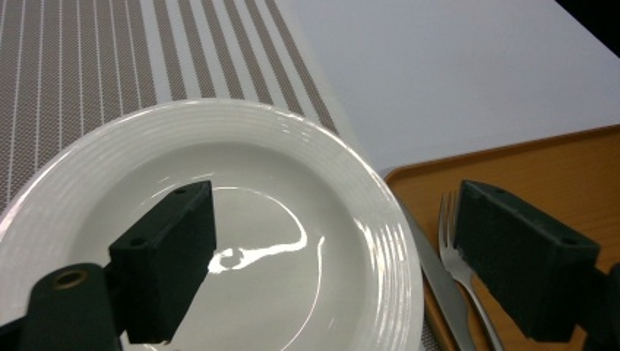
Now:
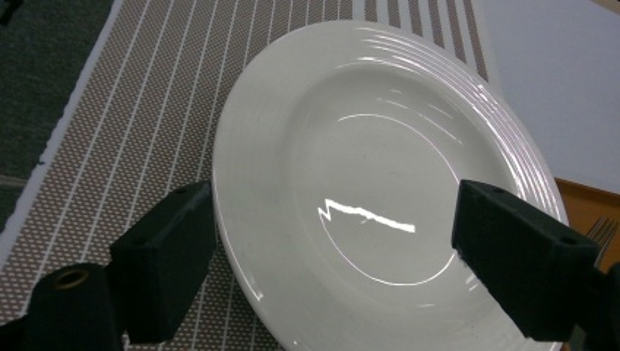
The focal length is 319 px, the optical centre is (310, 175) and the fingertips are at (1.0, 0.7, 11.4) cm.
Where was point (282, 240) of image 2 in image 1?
out of view
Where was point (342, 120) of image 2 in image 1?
[148, 201]
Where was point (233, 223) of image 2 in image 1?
out of view
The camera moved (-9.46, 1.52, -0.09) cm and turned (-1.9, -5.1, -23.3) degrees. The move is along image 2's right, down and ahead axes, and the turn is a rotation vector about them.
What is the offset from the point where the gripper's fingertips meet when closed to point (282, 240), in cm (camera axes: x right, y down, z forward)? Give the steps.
Same point in image 1: out of view, so can't triangulate
Estimated depth ≈ 13.8 cm
Right of the camera = (x - centre x) * depth / focal length = (282 - 310) * 13.8 / 319 = -1.2 cm
Down from the camera = (y - centre y) * depth / focal length = (240 - 175) * 13.8 / 319 = 2.8 cm
Offset = (right, down, depth) - fingertips = (-1.2, 2.8, 13.8) - (1.0, 0.7, 11.4) = (-2.2, 2.1, 2.4) cm
Would the fingertips close on that exact spot? no
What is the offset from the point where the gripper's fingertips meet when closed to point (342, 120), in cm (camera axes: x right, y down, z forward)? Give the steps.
Same point in image 1: (148, 201)
Lens distortion: small
Without the rotation = (148, 201) rotated by (1.9, 5.1, 23.3) degrees = (186, 132)
Shift in x = 186 - 342 = -156 px
Pixels from centre = 186 - 310 = -124 px
Depth = (focal length * move right - pixels from centre * move ahead) / shift = (319 * (-9.46) - (-124) * (-0.09)) / (-156) = (-3017.74 - 11.16) / (-156) = -3028.9 / (-156) = 19.4 cm
Right of the camera = (x - centre x) * depth / focal length = (342 - 310) * 19.4 / 319 = 1.9 cm
Down from the camera = (y - centre y) * depth / focal length = (120 - 175) * 19.4 / 319 = -3.3 cm
Offset = (right, down, depth) - fingertips = (1.9, -3.3, 19.4) - (1.0, 0.7, 11.4) = (0.9, -4.0, 8.0) cm
Would the fingertips close on that exact spot? no
